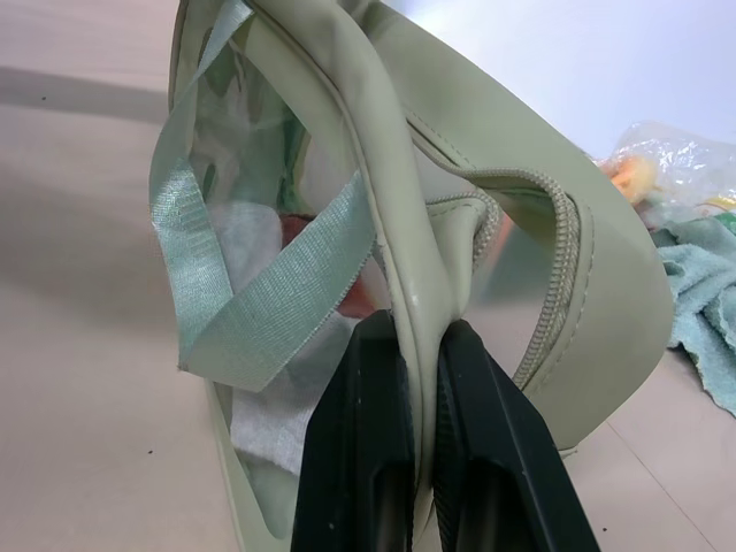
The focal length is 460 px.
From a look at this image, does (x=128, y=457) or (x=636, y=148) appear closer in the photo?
(x=128, y=457)

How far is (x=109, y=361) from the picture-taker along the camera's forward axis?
21.4 centimetres

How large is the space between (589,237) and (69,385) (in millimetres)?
213

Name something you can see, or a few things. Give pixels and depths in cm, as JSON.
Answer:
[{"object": "zipper track", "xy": [564, 276], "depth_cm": 8.9}, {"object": "webbing strap", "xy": [259, 288], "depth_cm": 11.1}]

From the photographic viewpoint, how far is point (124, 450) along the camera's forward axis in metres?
0.187

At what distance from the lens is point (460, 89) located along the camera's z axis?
0.132 m

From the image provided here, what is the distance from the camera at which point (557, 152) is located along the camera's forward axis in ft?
0.397

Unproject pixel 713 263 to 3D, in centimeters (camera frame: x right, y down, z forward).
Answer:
(31.5, -1.1, 40.4)

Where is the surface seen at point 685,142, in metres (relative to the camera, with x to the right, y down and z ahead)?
(0.286, -0.119, 0.399)

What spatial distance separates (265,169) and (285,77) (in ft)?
0.287

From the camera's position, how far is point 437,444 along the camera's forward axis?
6.9 cm

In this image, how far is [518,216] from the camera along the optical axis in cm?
10.7

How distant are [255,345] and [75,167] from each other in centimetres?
27.5

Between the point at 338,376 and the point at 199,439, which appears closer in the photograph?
the point at 338,376

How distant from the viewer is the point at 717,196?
1.252 ft

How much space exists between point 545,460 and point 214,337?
8.4 cm

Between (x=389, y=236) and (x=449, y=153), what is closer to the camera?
(x=389, y=236)

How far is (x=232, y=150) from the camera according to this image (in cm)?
19.6
